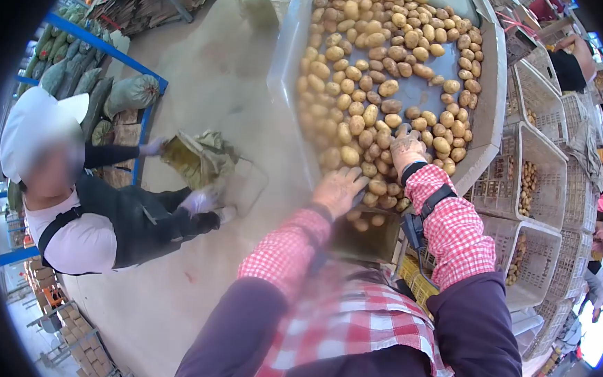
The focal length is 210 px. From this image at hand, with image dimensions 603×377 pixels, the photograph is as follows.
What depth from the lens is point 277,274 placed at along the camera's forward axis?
295mm

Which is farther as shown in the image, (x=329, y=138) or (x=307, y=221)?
(x=329, y=138)

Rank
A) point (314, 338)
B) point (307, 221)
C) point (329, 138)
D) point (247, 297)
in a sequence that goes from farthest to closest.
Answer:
point (329, 138)
point (307, 221)
point (247, 297)
point (314, 338)

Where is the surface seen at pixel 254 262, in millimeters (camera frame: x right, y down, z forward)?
(-73, 113, 309)

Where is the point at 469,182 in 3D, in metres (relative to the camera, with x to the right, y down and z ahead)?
(0.415, -0.022, 0.407)

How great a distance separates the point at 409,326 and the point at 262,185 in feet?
4.510

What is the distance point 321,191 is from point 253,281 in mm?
270

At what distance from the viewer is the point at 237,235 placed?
1.475m

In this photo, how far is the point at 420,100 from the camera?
471 mm

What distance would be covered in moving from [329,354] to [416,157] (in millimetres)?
398

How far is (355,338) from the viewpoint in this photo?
172mm

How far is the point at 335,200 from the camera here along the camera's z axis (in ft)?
1.562

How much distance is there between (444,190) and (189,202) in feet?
2.436

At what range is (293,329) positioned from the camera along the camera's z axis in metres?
0.206

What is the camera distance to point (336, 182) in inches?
18.95

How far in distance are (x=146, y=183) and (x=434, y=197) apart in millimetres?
1990

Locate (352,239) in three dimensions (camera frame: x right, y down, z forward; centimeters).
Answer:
(22.4, 22.2, 89.8)

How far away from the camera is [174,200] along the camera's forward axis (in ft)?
3.360

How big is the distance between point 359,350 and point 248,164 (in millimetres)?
1361

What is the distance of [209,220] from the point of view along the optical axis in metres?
1.157

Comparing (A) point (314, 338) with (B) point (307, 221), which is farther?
(B) point (307, 221)

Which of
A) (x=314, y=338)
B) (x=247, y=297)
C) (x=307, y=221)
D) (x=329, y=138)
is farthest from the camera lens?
(x=329, y=138)
